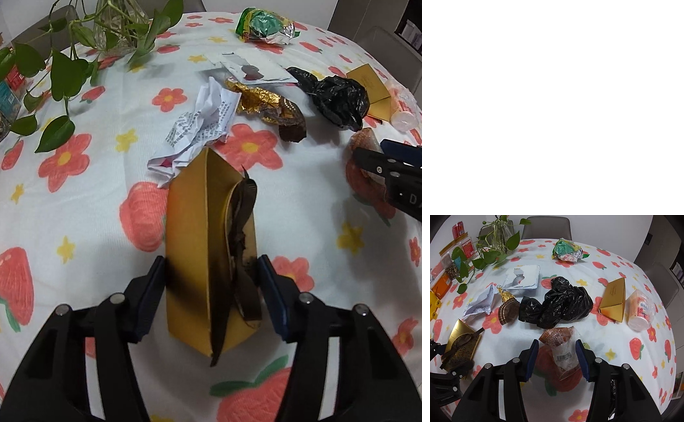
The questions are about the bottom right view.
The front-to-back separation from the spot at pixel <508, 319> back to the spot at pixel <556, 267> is 11 centimetres.
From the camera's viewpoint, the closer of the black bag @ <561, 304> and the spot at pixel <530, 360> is the spot at pixel <530, 360>.
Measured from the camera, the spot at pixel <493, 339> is 13 centimetres away.
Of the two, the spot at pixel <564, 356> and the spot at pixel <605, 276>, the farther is the spot at pixel <605, 276>.
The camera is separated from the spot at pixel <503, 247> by 23 centimetres.
